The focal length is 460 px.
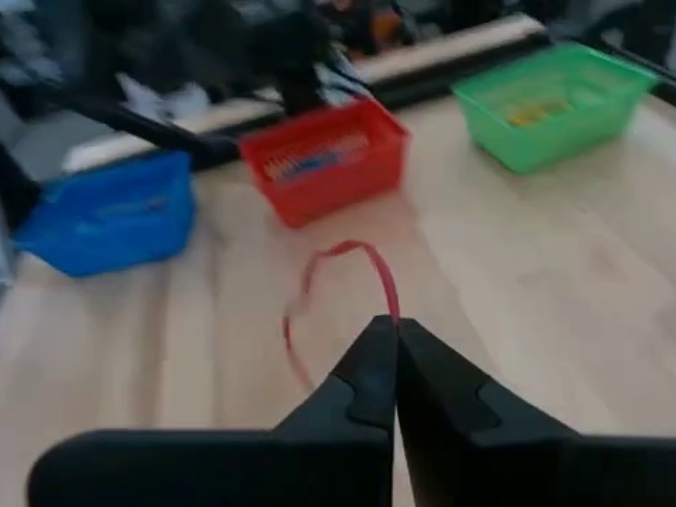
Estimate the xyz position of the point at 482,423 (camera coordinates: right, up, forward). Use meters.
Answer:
(0.019, -0.023, 0.060)

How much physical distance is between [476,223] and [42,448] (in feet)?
1.240

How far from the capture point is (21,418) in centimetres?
35.5

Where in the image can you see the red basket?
(323, 159)

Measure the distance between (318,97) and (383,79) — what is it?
11.5 cm

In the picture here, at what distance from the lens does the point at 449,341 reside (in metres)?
0.317

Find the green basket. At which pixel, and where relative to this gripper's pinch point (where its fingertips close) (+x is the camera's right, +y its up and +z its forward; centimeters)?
[554, 97], offset (22.6, 19.2, 38.9)

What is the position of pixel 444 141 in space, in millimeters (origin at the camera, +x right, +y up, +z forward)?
(119, 125, 505)

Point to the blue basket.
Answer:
(114, 213)

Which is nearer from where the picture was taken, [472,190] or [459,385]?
[459,385]

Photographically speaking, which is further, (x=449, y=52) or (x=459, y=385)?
(x=449, y=52)

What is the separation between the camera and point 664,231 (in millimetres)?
342

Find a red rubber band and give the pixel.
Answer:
[341,304]

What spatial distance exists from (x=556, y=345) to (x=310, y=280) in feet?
0.650

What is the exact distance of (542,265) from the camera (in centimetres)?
34.6

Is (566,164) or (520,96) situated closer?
(566,164)

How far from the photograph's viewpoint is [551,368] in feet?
0.939

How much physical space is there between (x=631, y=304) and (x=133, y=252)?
0.430 meters

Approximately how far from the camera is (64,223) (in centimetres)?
49.1

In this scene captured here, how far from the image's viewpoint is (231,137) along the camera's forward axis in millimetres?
581

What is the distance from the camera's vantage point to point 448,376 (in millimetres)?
74
